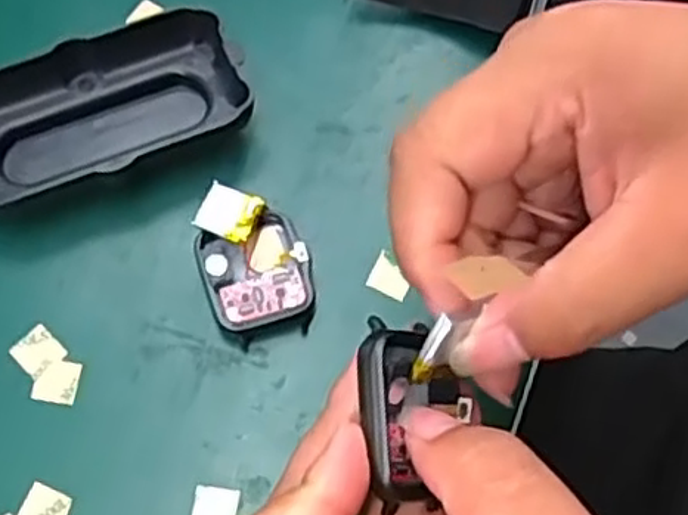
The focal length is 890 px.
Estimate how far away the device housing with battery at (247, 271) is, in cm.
32.9
